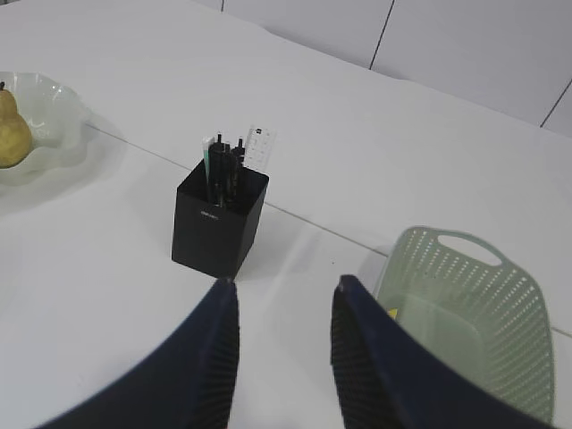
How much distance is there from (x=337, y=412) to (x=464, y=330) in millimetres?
187

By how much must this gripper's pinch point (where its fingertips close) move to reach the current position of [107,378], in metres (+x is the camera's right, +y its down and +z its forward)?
(-0.152, 0.128, 0.255)

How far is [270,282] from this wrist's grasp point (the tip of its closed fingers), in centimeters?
37.7

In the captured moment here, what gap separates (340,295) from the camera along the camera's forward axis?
0.343 ft

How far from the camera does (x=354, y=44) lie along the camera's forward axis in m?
1.010

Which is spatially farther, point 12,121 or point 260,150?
point 12,121

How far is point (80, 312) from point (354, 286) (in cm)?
38.6

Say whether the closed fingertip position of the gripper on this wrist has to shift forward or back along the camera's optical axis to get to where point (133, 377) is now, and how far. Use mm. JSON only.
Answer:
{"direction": "back", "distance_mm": 48}

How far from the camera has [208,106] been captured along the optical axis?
2.462 feet

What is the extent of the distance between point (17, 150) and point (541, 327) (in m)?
0.595

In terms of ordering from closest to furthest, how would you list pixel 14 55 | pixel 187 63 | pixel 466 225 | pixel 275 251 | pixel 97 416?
pixel 97 416
pixel 275 251
pixel 466 225
pixel 14 55
pixel 187 63

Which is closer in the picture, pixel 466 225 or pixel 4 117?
pixel 4 117

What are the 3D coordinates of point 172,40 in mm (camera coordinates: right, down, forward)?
(-241, -327, 917)

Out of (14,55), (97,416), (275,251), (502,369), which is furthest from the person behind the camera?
(14,55)

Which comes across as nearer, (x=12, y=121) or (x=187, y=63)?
(x=12, y=121)

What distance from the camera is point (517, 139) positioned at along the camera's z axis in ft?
2.894

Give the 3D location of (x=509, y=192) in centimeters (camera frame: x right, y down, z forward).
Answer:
(36.6, -0.8, 72.9)

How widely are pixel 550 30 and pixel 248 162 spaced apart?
0.721m

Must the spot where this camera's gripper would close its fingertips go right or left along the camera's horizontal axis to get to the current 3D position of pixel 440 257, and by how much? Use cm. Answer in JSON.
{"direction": "right", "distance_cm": 17.0}

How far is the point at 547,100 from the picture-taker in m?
0.916

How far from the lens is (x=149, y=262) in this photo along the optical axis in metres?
0.479

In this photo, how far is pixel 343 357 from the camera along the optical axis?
0.103 m

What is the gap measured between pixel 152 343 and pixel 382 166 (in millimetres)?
456

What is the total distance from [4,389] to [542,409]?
0.429 m

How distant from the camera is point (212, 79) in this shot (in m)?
0.828

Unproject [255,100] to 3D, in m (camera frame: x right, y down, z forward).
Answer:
(-0.059, -0.177, 0.798)

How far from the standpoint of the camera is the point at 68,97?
60.2cm
